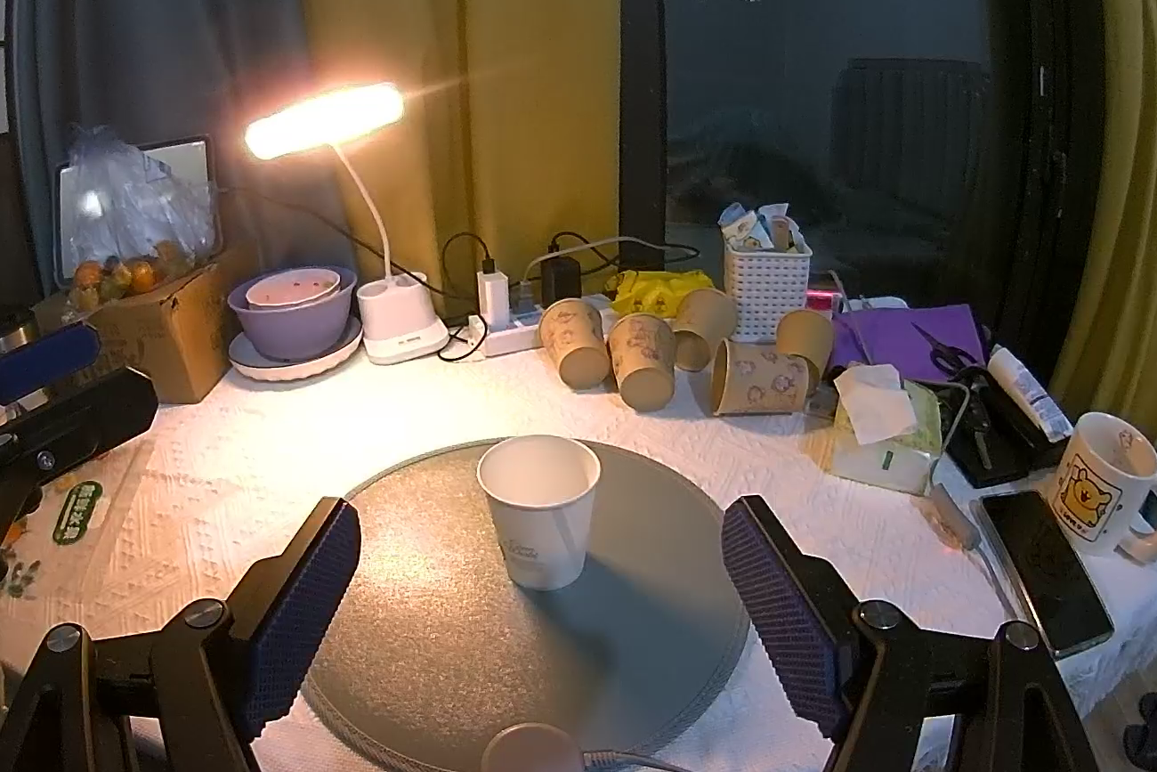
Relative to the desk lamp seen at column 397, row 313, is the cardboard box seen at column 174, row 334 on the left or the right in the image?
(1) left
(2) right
1
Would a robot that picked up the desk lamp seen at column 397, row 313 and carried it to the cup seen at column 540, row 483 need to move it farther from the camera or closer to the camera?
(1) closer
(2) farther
1
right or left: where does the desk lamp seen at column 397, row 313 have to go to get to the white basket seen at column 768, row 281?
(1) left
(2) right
2
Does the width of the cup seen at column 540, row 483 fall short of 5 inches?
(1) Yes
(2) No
1
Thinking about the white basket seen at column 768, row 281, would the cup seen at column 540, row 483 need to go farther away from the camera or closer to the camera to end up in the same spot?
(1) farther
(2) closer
1
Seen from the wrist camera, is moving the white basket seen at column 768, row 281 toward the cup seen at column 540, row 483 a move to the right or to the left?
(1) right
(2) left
2
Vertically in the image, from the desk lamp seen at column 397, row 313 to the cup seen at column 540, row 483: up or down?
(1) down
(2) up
1
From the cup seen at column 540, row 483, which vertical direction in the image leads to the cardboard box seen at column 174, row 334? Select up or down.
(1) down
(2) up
2
